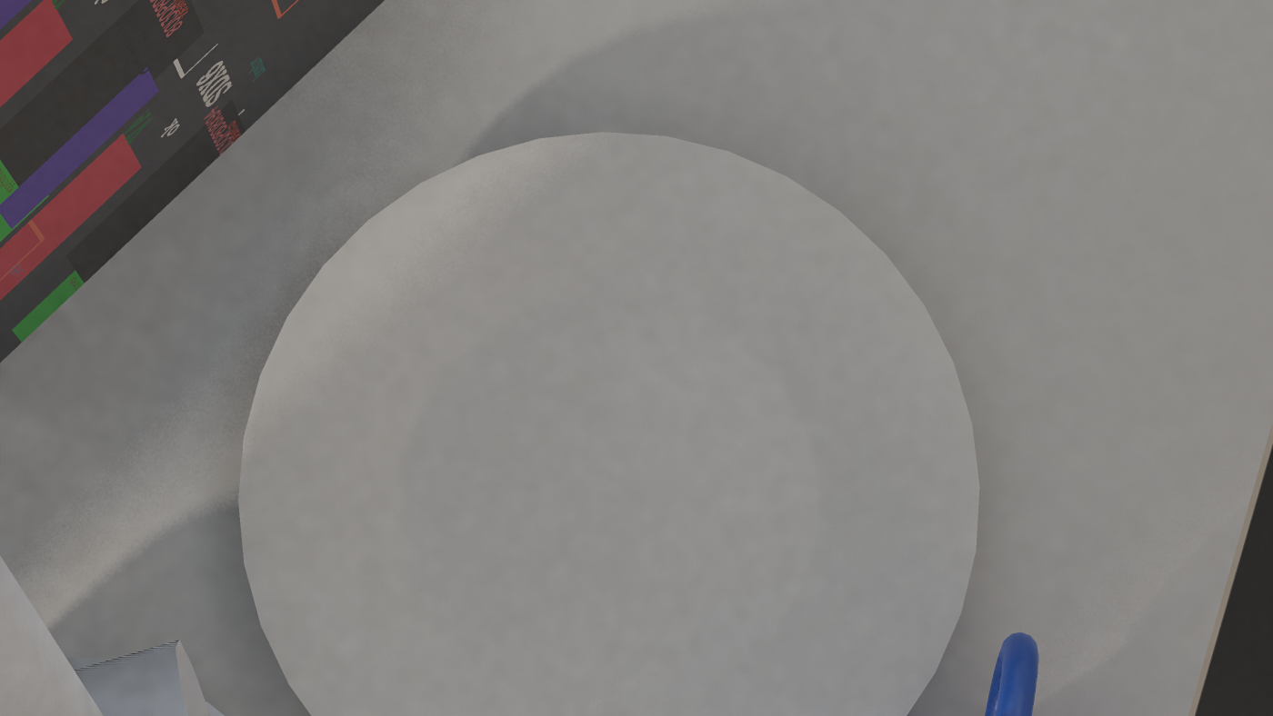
Query: For this image, determine the depth of the plate located at [608, 451]. (Unit: m)
Result: Close to 1.28 m.
Query: The surface at [1268, 134] is how far from the plate located at [608, 451] in m?
Result: Somewhere around 0.22 m.
Query: Could you tell me how far apart the surface at [766, 561] and the surface at [546, 205] really are in m?
Result: I get 0.12 m.
Query: Tell me the distance from the camera to the surface at [1268, 134]. (Unit: m)
Result: Its depth is about 1.30 m.
Query: Estimate how far from the lens the surface at [823, 139] is. (Unit: m)
Result: The camera is 1.30 m from the surface at [823, 139].
Query: What distance is there between the surface at [506, 437] and the surface at [823, 139] in m?
Result: The distance is about 0.13 m.
Query: depth of the surface at [766, 561]
(Unit: m)
Result: Close to 1.28 m.
Query: How far away does the surface at [536, 502] sit from the point where this was shot in m?
Result: It's 1.28 m away.
